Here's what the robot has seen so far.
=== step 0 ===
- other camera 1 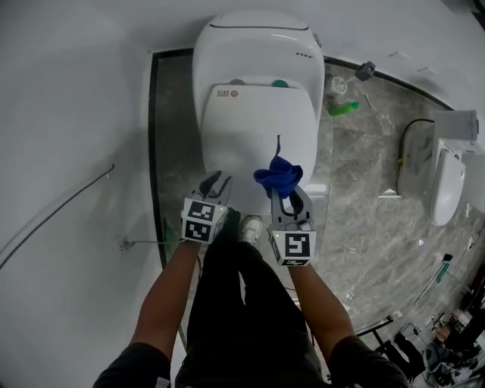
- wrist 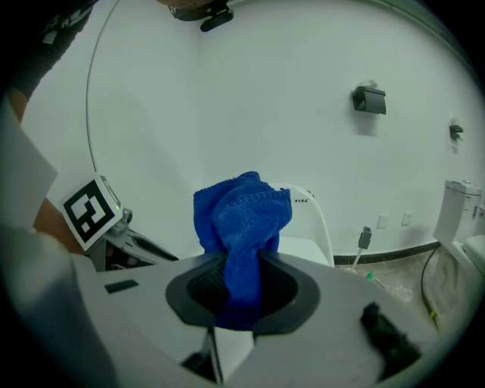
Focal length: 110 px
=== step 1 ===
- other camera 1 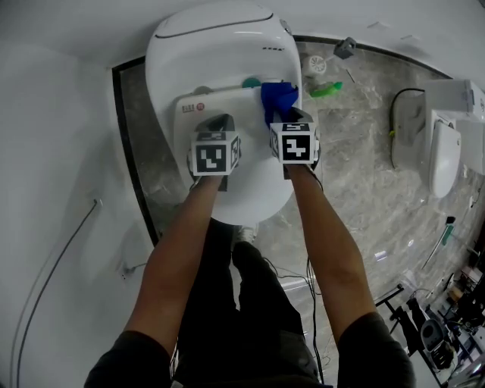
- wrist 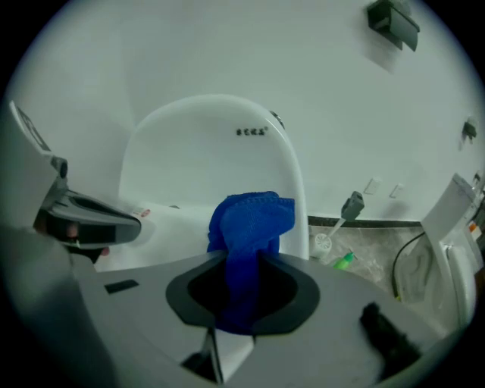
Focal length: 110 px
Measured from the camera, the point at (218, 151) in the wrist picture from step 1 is 176 millimetres away.
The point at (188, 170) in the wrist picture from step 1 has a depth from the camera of 197 millimetres.
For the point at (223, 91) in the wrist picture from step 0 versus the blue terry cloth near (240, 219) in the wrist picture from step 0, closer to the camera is the blue terry cloth near (240, 219) in the wrist picture from step 0.
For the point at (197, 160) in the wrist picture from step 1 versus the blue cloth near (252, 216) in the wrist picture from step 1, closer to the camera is the blue cloth near (252, 216) in the wrist picture from step 1.
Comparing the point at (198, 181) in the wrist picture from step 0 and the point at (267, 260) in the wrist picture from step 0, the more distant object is the point at (198, 181) in the wrist picture from step 0.
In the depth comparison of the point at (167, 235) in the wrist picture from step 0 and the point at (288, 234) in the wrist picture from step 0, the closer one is the point at (288, 234) in the wrist picture from step 0.
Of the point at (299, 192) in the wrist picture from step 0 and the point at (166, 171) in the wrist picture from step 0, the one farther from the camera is the point at (166, 171) in the wrist picture from step 0.
